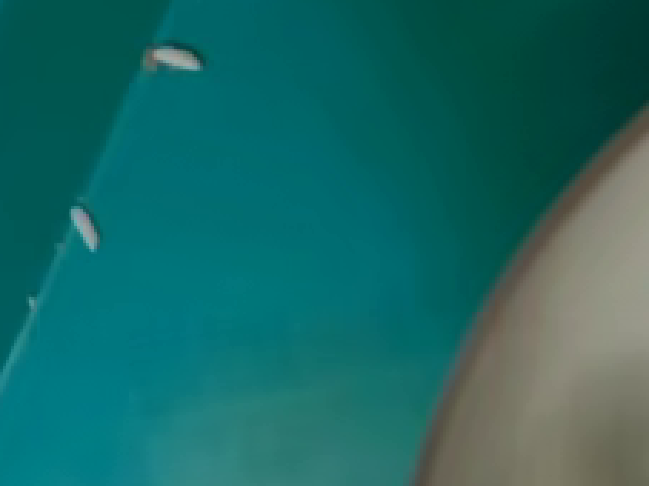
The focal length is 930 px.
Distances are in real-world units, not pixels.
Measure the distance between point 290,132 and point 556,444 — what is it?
0.050m

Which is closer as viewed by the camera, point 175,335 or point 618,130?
point 618,130

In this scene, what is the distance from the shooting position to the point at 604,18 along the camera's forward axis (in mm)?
104

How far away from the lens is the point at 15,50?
117 millimetres

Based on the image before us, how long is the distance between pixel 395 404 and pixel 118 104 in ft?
0.171

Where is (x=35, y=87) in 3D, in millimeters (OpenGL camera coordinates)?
(-34, 19, -120)

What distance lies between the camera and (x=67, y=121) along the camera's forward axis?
124mm

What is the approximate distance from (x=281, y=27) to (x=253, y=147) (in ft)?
0.050

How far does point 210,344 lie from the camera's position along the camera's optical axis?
0.128 meters

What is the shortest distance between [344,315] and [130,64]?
0.041m

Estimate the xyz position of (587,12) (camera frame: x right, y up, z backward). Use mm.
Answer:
(30, 27, -105)

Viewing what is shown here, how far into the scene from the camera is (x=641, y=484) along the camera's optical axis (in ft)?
0.334

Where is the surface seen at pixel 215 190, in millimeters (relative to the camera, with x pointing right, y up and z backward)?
(-13, 7, -123)

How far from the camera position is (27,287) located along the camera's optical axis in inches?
5.24

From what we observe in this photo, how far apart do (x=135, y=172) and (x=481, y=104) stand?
1.80 inches

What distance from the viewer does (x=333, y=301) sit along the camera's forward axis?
0.122 meters

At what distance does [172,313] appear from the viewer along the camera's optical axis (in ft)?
0.422

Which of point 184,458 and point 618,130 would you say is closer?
point 618,130

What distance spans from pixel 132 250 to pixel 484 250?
0.047m

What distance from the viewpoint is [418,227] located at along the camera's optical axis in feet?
0.381
